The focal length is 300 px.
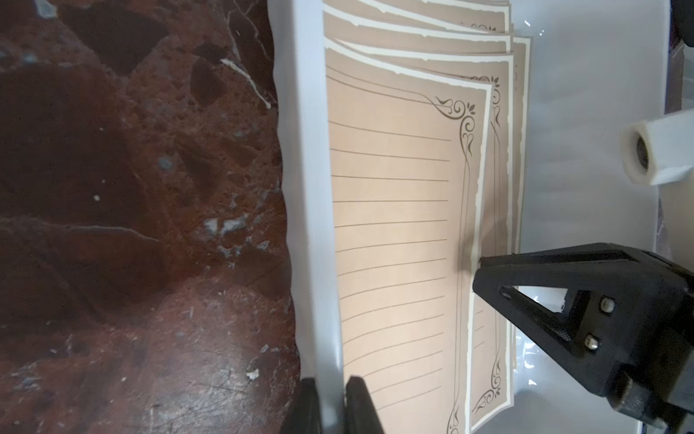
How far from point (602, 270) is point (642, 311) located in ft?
0.07

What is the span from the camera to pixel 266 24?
138 mm

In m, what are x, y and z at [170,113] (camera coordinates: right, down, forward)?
(-0.073, -0.040, 0.120)

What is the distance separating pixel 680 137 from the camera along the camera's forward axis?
0.467ft

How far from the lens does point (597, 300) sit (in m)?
0.16

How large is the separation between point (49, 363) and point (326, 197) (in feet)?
0.40

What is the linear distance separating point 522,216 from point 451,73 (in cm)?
11.8

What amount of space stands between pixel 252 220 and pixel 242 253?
0.050ft

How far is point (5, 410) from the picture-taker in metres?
0.10

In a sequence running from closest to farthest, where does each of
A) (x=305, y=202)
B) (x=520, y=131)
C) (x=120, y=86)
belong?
(x=305, y=202) < (x=120, y=86) < (x=520, y=131)

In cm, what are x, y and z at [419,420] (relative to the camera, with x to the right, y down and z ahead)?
(4.7, 12.5, 19.5)

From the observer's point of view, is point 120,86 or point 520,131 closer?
point 120,86

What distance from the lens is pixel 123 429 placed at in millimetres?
117

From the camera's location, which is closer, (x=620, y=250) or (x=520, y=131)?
(x=620, y=250)

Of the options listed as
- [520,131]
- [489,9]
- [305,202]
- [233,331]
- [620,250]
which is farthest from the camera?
[520,131]

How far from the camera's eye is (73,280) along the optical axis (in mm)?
106

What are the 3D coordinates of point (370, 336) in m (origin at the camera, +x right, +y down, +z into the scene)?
(0.013, 0.065, 0.171)

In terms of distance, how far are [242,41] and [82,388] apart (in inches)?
5.90

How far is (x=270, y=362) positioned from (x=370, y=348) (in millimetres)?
58

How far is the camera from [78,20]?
104mm

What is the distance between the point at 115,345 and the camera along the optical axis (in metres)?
0.11

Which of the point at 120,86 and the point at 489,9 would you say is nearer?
the point at 120,86

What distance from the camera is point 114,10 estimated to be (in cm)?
10.9
